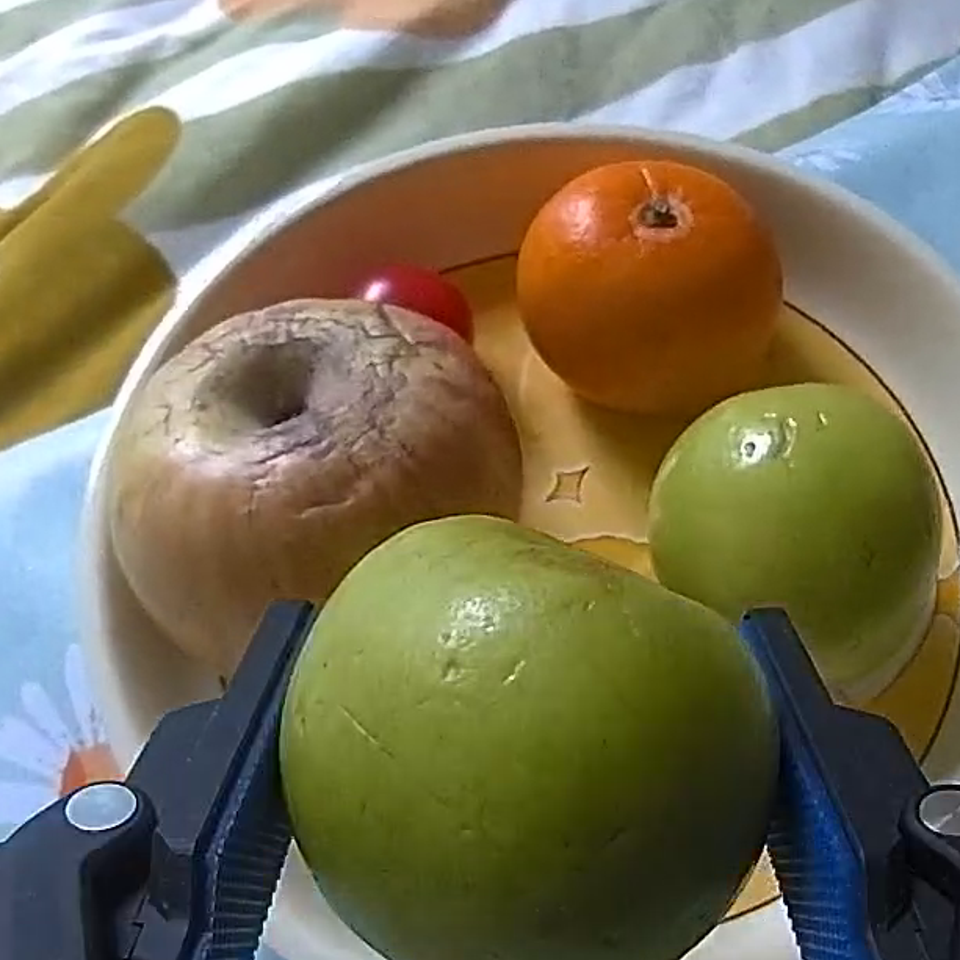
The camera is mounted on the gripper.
toward the large orange located at <647, 279>, the camera-relative depth direction for the green apple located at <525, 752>: farther
Considering only the image's vertical axis, the way the large orange located at <647, 279> lies from the green apple is up.
For the large orange located at <647, 279> to be centred across the width of the image, it must move to the left.
